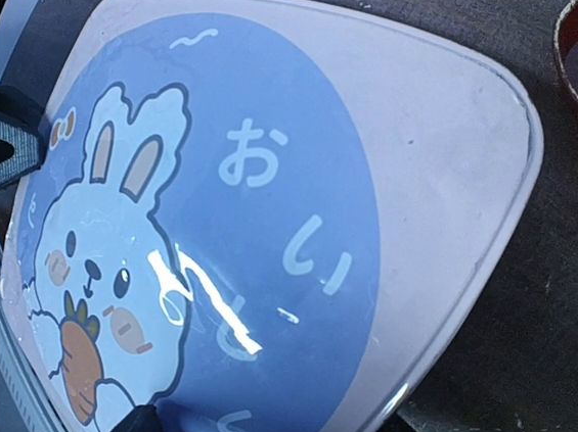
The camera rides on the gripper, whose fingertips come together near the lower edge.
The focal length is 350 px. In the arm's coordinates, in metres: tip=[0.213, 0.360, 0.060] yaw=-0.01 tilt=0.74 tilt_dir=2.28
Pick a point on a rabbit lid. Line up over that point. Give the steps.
Rabbit lid: at (97, 284)
Going straight down, the gripper lands at: (261, 423)
Offset right in the image ≈ -0.050 m
Offset up in the image ≈ 0.041 m
Image right, in the arm's axes = (cos(yaw), sin(yaw)) = (cos(-0.01), sin(-0.01)) = (1.000, -0.010)
Image up, in the arm's axes = (-sin(yaw), cos(yaw)) = (0.010, 1.000)
Move = offset right × image right + offset up × image up = -0.050 × (1.000, -0.010) + 0.041 × (0.010, 1.000) = (-0.050, 0.042) m
Target = tip + move = (0.213, 0.360) + (-0.050, 0.042) = (0.163, 0.402) m
Distance to move = √((-0.050)² + 0.042²) = 0.065 m
Lined up before moving (within 0.02 m)? 0.065 ≥ 0.02, so no
